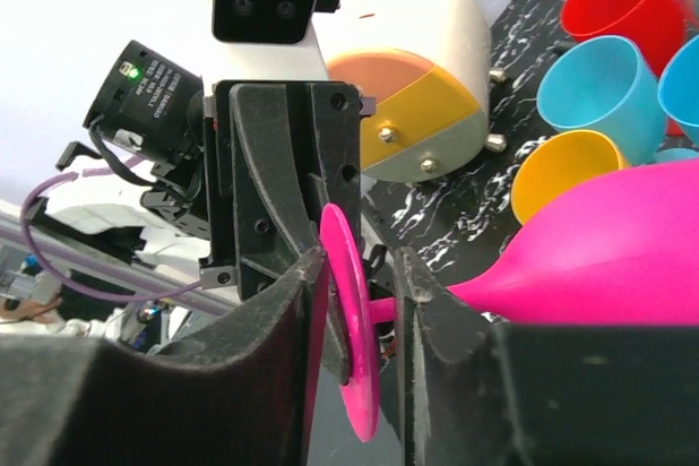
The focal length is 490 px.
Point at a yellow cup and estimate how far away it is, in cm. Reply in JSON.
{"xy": [578, 155], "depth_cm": 37.2}
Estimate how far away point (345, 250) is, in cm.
16.6
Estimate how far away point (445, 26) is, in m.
0.57
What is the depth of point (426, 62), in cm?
52.7
